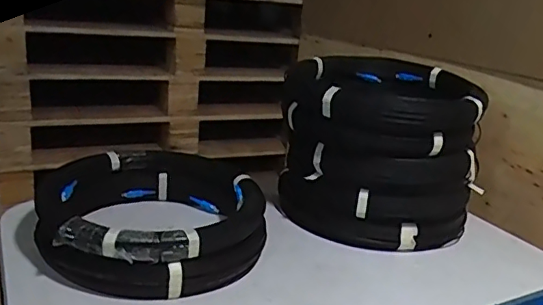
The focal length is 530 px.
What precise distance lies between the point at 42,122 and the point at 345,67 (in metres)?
0.77

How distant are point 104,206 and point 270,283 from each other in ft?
0.96

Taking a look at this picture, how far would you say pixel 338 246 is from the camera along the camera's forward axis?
782mm

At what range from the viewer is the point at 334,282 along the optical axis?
682 millimetres

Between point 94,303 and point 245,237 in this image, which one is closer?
point 94,303

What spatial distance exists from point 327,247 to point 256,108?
3.000 ft

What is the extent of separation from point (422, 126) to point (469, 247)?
0.734ft

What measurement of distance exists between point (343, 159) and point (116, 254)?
1.124 ft

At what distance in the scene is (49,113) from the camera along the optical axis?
1284 mm

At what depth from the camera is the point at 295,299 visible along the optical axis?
635 mm

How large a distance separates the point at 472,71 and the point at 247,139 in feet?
2.71

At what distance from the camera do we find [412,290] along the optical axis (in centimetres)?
69.1

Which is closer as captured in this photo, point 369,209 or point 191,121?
point 369,209

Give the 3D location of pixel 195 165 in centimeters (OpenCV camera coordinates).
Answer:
(-12.3, 2.1, 84.8)

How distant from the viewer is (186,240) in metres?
0.60

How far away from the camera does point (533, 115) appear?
0.94 metres

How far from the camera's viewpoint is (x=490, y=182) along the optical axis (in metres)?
1.01

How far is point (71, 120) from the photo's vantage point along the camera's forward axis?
4.253ft

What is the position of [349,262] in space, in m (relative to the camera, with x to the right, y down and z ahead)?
(0.109, 0.153, 0.737)

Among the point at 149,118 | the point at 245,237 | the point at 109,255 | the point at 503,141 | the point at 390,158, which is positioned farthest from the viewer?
the point at 149,118

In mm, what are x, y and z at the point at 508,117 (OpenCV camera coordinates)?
(440, -65, 979)

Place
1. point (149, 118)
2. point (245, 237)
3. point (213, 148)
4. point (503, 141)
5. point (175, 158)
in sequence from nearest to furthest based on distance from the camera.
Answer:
point (245, 237) < point (175, 158) < point (503, 141) < point (149, 118) < point (213, 148)

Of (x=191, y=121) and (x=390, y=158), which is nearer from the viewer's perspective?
(x=390, y=158)
